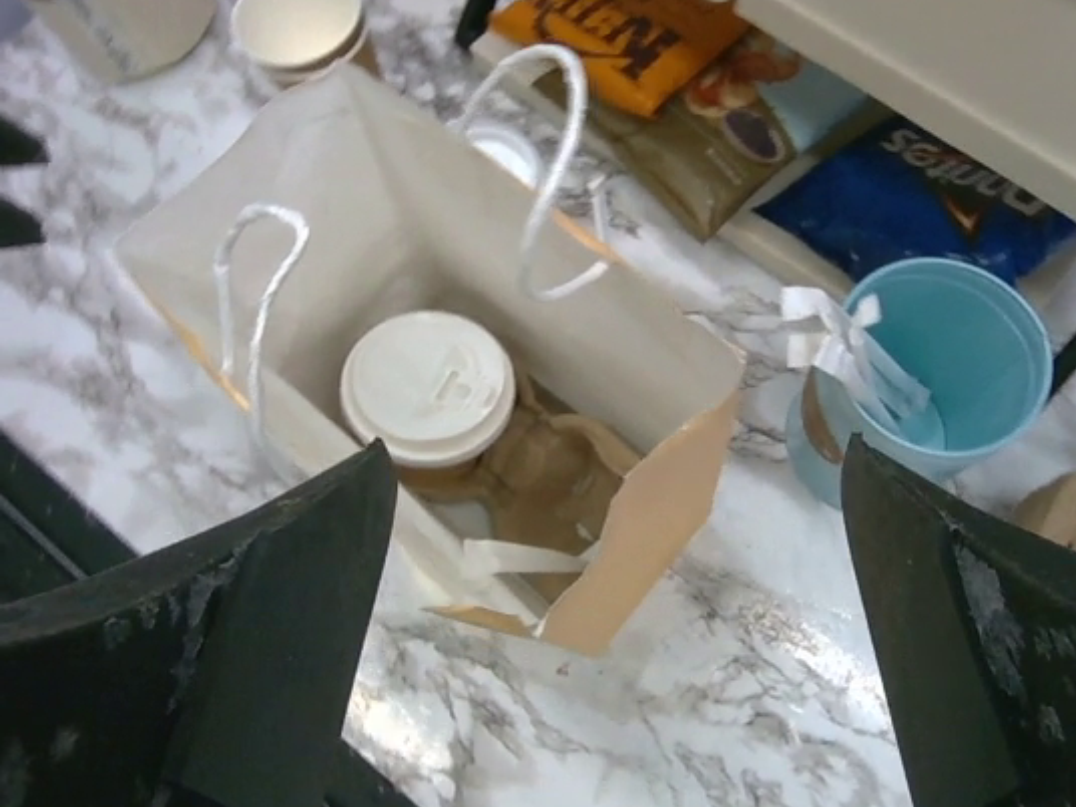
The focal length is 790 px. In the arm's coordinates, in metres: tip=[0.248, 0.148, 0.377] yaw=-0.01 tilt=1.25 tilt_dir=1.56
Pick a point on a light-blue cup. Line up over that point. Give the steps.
Light-blue cup: pixel (956, 326)
Spot straight below the gripper: (639, 606)
Offset right in the image ≈ 0.180 m
Offset up in the image ≈ 0.142 m
Image right, in the arm's axes = (cos(yaw), sin(yaw)) = (cos(-0.01), sin(-0.01)) = (1.000, -0.010)
Image up, in the arm's axes = (-sin(yaw), cos(yaw)) = (0.010, 1.000)
Move = offset right × image right + offset up × image up = 0.180 × (1.000, -0.010) + 0.142 × (0.010, 1.000) = (0.181, 0.140) m
Target = tip + move = (0.248, 0.148) + (0.181, 0.140) = (0.429, 0.288) m
Length of the move = √(0.181² + 0.140²) = 0.229 m
Already lined up (within 0.02 m)? 0.229 ≥ 0.02, so no
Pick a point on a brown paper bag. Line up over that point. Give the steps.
Brown paper bag: pixel (416, 223)
Spot straight below the gripper: (639, 606)
Offset right in the image ≈ -0.113 m
Offset up in the image ≈ 0.181 m
Image right, in the arm's axes = (cos(yaw), sin(yaw)) = (cos(-0.01), sin(-0.01)) = (1.000, -0.010)
Image up, in the arm's axes = (-sin(yaw), cos(yaw)) = (0.010, 1.000)
Move = offset right × image right + offset up × image up = -0.113 × (1.000, -0.010) + 0.181 × (0.010, 1.000) = (-0.111, 0.182) m
Target = tip + move = (0.248, 0.148) + (-0.111, 0.182) = (0.137, 0.330) m
Length of the move = √((-0.111)² + 0.182²) = 0.213 m
Already lined up (within 0.02 m)? 0.213 ≥ 0.02, so no
